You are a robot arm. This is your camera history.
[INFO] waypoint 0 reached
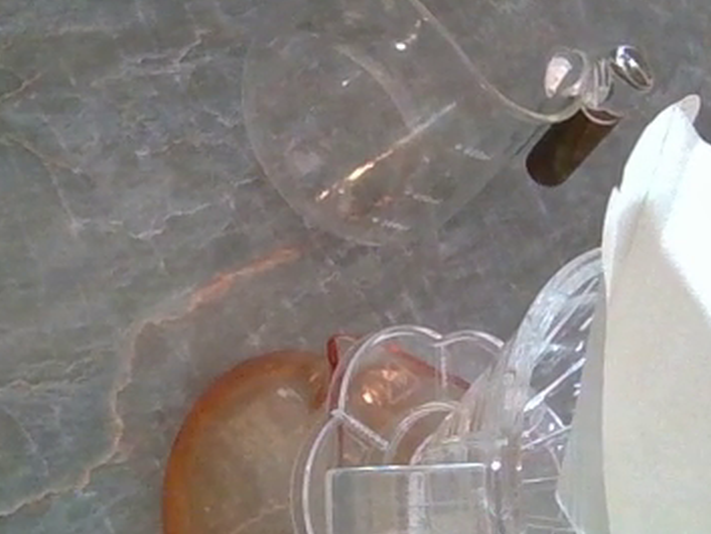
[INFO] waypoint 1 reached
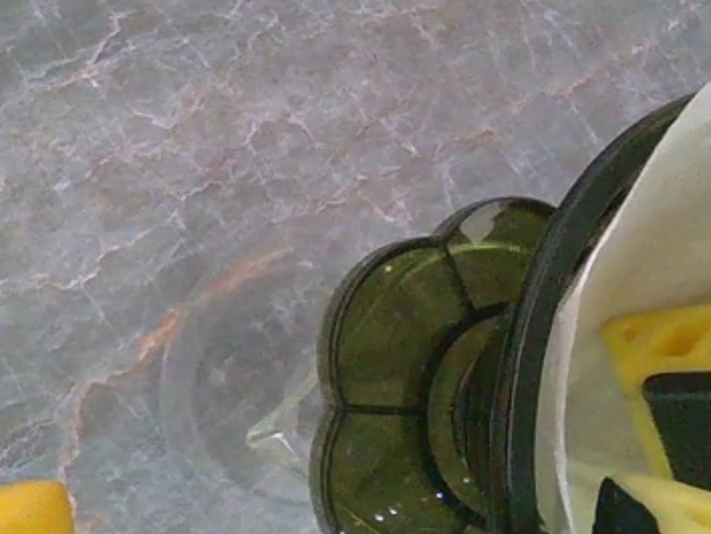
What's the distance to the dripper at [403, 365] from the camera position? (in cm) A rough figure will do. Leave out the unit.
17
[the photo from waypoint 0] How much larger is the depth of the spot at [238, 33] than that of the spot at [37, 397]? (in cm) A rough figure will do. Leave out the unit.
8
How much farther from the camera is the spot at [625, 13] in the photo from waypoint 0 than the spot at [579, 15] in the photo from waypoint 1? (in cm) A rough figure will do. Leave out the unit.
17
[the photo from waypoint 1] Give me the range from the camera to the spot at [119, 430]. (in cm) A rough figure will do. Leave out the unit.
25
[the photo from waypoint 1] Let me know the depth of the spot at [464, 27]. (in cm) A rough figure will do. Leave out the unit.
32
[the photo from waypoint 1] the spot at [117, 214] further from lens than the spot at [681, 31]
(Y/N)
N
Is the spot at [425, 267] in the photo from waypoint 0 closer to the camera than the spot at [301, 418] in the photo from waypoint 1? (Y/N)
N
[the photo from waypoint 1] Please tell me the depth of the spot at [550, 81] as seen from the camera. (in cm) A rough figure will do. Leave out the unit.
34
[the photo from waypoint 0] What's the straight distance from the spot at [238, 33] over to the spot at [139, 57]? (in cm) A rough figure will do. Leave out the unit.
5
